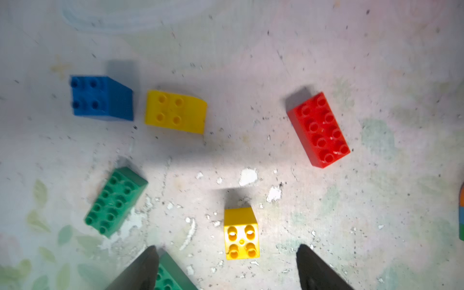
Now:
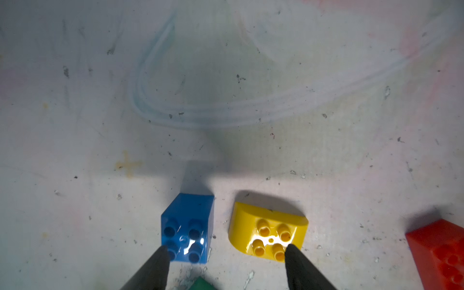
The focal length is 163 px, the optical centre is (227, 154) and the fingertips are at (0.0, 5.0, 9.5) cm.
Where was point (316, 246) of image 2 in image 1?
[219, 129]
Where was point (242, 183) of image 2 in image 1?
[154, 77]
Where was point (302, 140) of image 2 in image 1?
[196, 38]
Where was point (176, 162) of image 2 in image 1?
[98, 62]
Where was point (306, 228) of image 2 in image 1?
[206, 111]
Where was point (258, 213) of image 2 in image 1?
[160, 92]
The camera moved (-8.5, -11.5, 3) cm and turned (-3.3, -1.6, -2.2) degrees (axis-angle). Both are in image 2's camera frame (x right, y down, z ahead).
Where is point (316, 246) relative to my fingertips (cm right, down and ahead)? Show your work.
In image 1: (219, 129)
Lens distortion: small
With the camera's turn undone = (219, 129) rotated by (3.3, 1.6, 2.2) degrees = (225, 119)
Shift in y = 119 − 246 = -127 px
Pixels from centre = 119 − 154 = -35 px
Depth = (focal length × move down − pixels from centre × move ahead) ÷ shift = (163 × (-11.5) − (-35) × 3) ÷ (-127) = (-1874.5 − (-105)) ÷ (-127) = -1769.5 ÷ (-127) = 13.9 cm
Right of the camera ≈ 7.7 cm
Down from the camera ≈ 7.3 cm
Offset = (right, down, depth) − fingertips = (7.7, 7.3, 13.9) − (0.0, 5.0, 9.5) = (7.7, 2.3, 4.4) cm
If I closed now, would that point be between the fingertips? no
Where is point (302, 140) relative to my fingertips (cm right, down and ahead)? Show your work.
In image 1: (196, 38)
Lens distortion: small
With the camera's turn undone = (196, 38) rotated by (3.3, 1.6, 2.2) degrees = (204, 23)
Shift in y = 23 − 140 = -117 px
Pixels from centre = 23 − 154 = -131 px
Depth = (focal length × move down − pixels from centre × move ahead) ÷ shift = (163 × (-11.5) − (-131) × 3) ÷ (-117) = (-1874.5 − (-393)) ÷ (-117) = -1481.5 ÷ (-117) = 12.7 cm
Right of the camera = (x − centre x) × depth ÷ focal length = (302 − 227) × 12.7 ÷ 163 = 5.8 cm
Down from the camera = (y − centre y) × depth ÷ focal length = (140 − 154) × 12.7 ÷ 163 = -1.1 cm
Offset = (right, down, depth) − fingertips = (5.8, -1.1, 12.7) − (0.0, 5.0, 9.5) = (5.8, -6.1, 3.2) cm
If I closed now, would that point be between the fingertips? no
